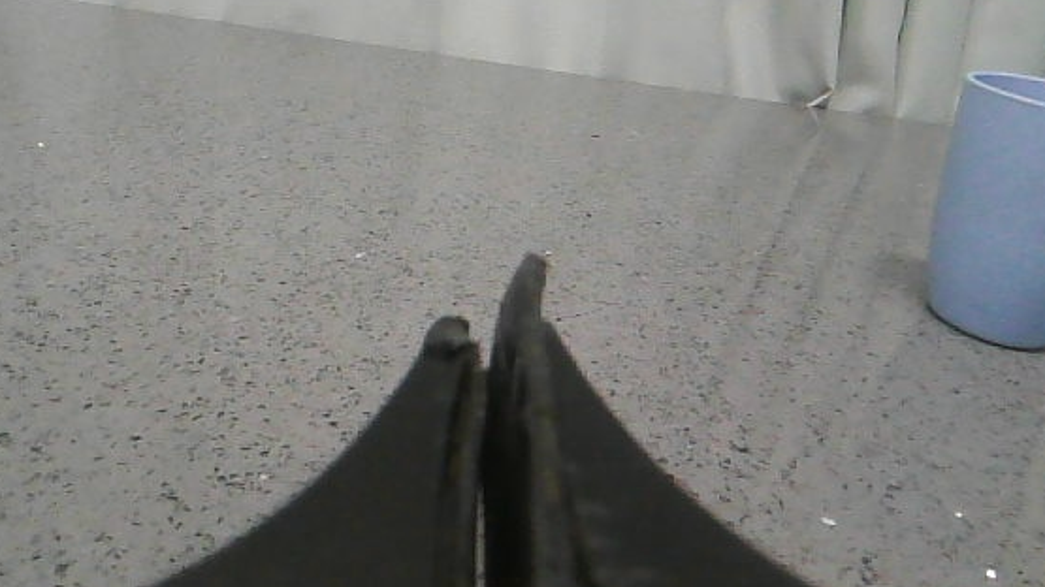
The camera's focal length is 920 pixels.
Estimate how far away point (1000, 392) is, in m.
0.356
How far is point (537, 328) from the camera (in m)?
0.113
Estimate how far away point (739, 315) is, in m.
0.388
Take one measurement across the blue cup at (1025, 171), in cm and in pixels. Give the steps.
True span ≈ 12.1 cm
Edge pixels: (1006, 345), (1036, 77)
Span in the image = √((1036 − 1006)² + (345 − 77)²) = 270 px
